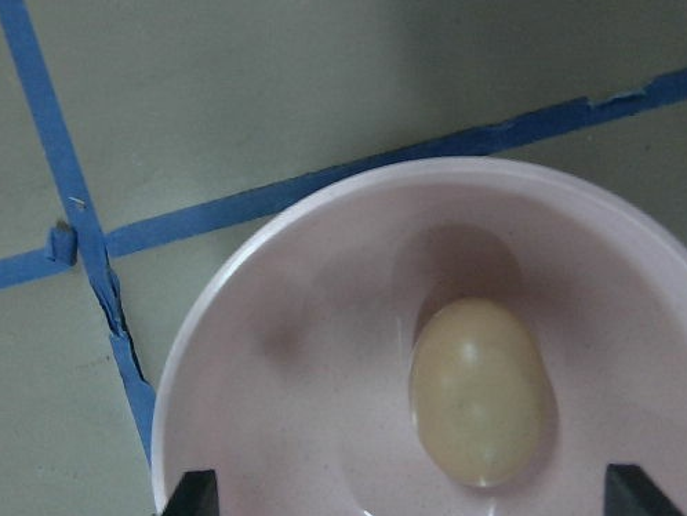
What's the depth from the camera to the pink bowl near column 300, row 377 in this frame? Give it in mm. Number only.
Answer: 208
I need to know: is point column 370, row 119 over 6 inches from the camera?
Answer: yes
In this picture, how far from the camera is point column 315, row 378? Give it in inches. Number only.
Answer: 8.3
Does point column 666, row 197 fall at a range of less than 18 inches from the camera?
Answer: yes
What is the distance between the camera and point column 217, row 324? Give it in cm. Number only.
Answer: 16.0
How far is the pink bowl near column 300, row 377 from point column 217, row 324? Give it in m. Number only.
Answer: 0.056
